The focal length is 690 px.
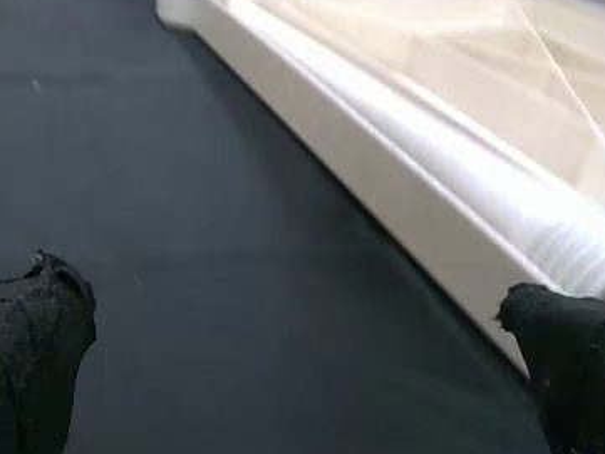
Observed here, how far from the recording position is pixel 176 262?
0.868 ft

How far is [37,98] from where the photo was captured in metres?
0.383

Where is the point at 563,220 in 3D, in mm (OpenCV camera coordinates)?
(91, -2, 243)

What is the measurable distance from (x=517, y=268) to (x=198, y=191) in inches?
5.75

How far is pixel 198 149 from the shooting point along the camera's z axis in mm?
351

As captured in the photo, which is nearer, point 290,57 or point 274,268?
point 274,268

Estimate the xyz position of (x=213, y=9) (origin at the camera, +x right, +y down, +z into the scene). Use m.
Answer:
(-0.064, -0.156, 0.484)

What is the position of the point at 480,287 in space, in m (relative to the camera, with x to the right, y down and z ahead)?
(0.064, 0.022, 0.252)

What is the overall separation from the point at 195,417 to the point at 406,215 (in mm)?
133

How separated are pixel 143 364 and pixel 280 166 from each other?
0.508 ft

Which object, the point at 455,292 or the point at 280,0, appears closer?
the point at 455,292

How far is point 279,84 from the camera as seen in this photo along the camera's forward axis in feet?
1.295

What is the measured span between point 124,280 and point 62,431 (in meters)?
0.168

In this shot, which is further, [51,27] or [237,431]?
[51,27]

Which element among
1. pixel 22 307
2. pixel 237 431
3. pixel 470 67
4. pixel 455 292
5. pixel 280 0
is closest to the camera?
pixel 22 307

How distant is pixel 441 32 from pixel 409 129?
193mm

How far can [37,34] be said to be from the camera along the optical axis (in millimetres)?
477

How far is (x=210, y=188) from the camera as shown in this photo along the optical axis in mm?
318

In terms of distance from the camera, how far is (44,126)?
1.156 feet

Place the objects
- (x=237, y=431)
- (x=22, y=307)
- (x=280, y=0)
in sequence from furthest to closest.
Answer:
(x=280, y=0)
(x=237, y=431)
(x=22, y=307)

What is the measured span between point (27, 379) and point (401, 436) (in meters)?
0.148

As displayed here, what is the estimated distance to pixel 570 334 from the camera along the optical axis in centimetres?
9.0

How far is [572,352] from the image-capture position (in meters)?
0.089
